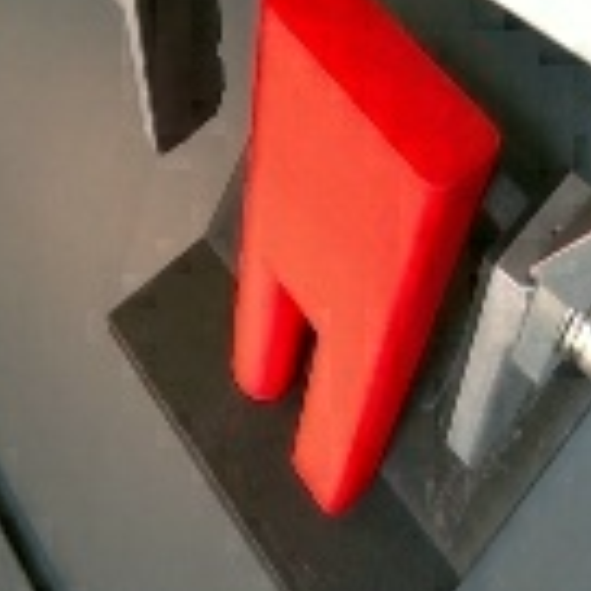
Which has the larger distance to the camera, point 436,180 or point 41,354? -> Point 41,354
what is distance between point 19,375 and point 206,293 -> ~12.4 cm
Looking at this photo, what's the depth of point 323,354? -> ~16.7 cm
camera to point 19,375 distance pls -> ~30.1 cm
Calculate the distance from point 541,545 to point 323,354. -> ~7.6 cm
Does the gap between the lens and point 541,545 exceed 40 cm? Return a boolean. -> False
Point 415,567 or point 206,293: which one is nearer the camera? -> Point 415,567
how far is it point 436,180 to point 41,354 -> ~22.3 cm
